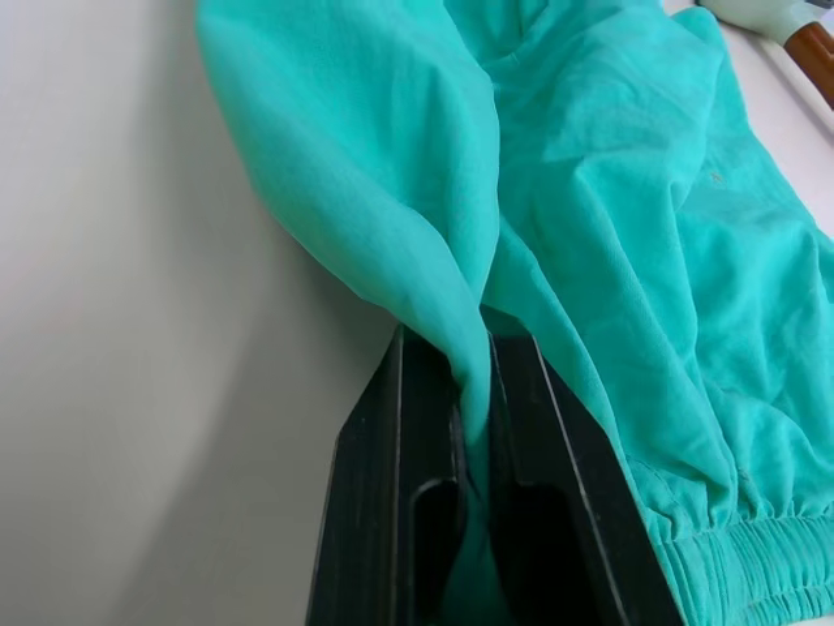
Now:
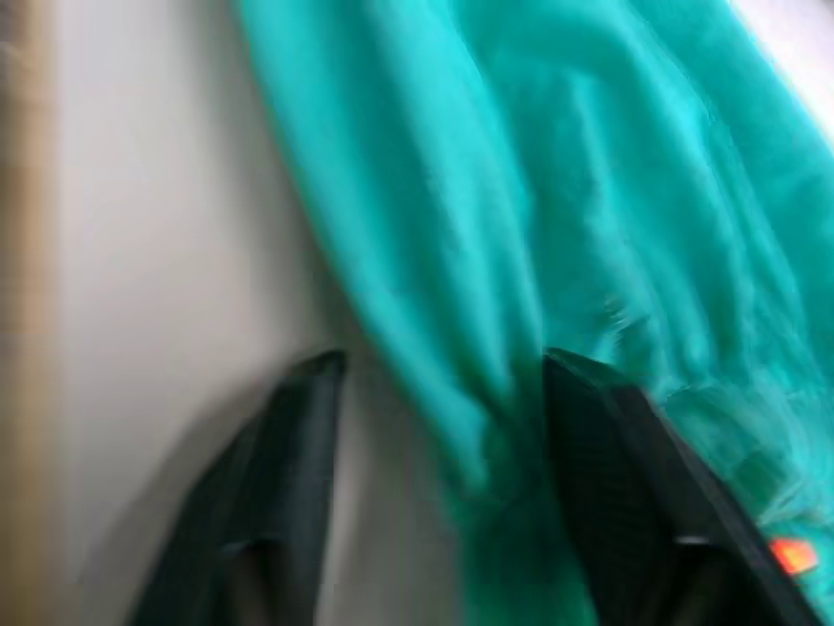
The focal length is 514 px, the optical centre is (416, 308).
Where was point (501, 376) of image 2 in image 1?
moved
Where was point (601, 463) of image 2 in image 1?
on the gripper
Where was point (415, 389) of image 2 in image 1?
moved
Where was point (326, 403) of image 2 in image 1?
on the gripper
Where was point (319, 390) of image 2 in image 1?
on the gripper
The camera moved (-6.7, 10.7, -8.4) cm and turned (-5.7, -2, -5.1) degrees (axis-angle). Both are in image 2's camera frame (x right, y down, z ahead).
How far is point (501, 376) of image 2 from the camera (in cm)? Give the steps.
Match in image 1: it moved, so can't triangulate
Depth by eye: about 8.8 cm
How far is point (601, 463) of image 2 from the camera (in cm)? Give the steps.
Match in image 1: it moves with the camera, so can't triangulate
Depth by eye: about 7.3 cm
